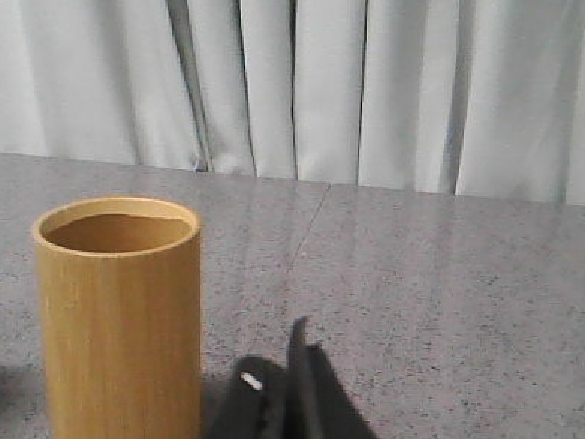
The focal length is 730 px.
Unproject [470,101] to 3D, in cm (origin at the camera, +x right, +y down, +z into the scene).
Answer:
(18.7, -12.5, 78.3)

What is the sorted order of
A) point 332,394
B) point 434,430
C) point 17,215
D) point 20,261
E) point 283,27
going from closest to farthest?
point 332,394 → point 434,430 → point 20,261 → point 17,215 → point 283,27

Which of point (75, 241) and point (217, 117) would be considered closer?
point (75, 241)

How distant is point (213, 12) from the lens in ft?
2.595

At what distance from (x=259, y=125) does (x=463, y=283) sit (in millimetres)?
326

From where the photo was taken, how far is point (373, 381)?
0.474 m

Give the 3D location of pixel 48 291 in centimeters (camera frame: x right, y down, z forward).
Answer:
(-11.5, 3.4, 34.4)

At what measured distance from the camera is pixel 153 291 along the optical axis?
34.2 cm

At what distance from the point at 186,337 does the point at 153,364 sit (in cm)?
2.2

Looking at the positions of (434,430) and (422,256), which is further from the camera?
(422,256)

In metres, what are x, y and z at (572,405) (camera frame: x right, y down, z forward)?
(0.170, 0.113, 0.460)

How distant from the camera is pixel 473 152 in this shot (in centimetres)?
80.0

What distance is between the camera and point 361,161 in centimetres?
82.8

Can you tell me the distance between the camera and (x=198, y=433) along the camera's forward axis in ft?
1.320

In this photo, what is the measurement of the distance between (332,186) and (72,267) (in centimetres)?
52.3

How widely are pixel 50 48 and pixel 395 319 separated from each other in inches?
21.27

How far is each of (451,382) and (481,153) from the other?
381mm

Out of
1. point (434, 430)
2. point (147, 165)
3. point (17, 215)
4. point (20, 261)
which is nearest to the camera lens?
point (434, 430)

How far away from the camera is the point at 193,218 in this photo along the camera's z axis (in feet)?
1.236

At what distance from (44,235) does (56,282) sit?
0.117 ft

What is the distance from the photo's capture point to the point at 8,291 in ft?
1.879

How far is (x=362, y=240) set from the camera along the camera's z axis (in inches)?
27.07

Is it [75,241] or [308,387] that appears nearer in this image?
[308,387]
